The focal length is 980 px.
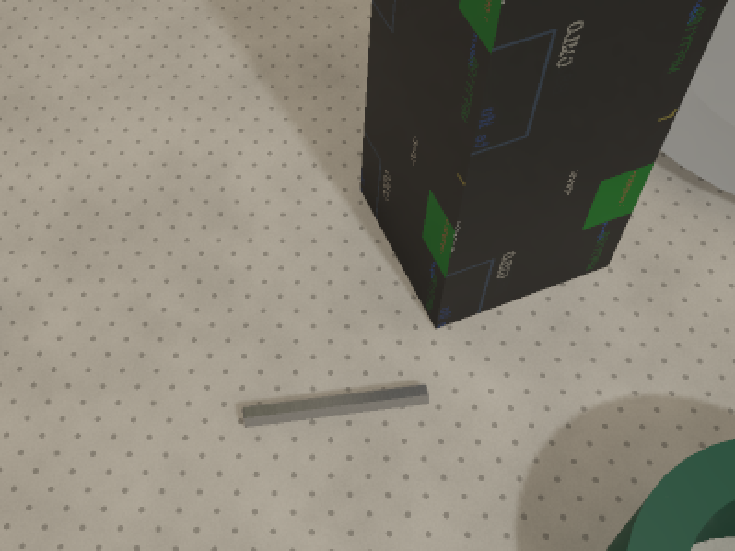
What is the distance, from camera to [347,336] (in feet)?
1.27

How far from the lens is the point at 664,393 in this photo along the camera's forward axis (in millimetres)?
383

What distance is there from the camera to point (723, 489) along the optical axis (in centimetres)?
31.4

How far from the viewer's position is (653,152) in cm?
34.4

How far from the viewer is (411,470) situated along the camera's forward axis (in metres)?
0.36

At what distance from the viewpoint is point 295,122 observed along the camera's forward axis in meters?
0.44
